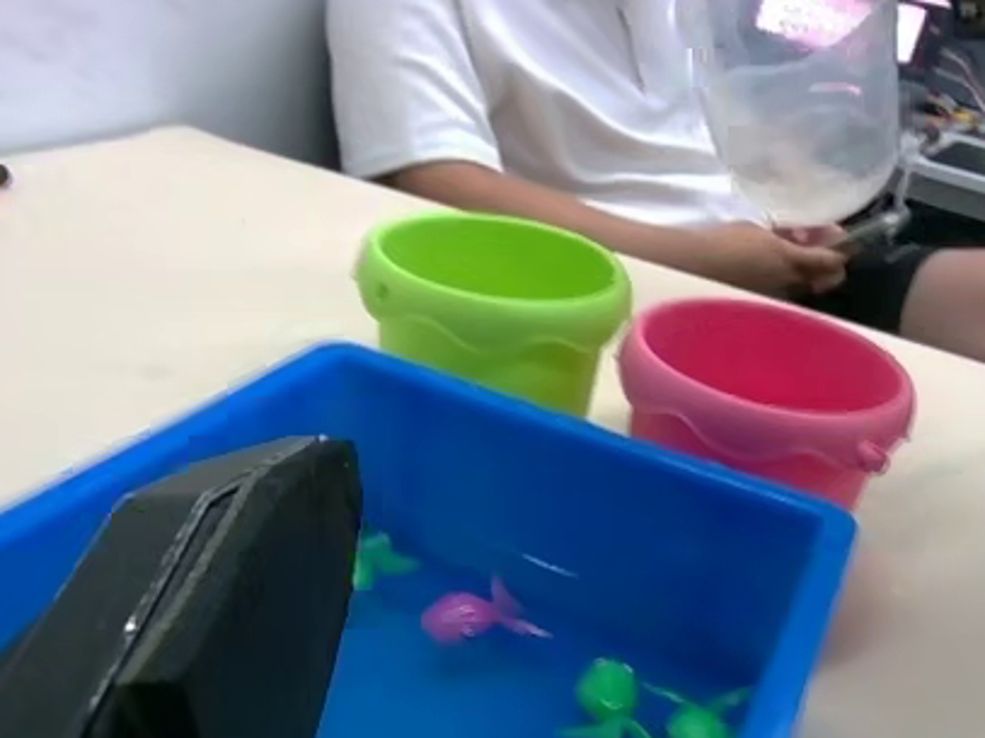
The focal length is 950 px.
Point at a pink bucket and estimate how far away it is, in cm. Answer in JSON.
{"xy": [751, 414], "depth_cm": 31.6}
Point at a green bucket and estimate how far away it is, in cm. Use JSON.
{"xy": [509, 306], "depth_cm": 35.1}
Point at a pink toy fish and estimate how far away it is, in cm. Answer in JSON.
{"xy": [456, 620], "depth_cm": 31.5}
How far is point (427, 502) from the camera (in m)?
0.332
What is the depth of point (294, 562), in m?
0.077
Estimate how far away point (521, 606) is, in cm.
33.1
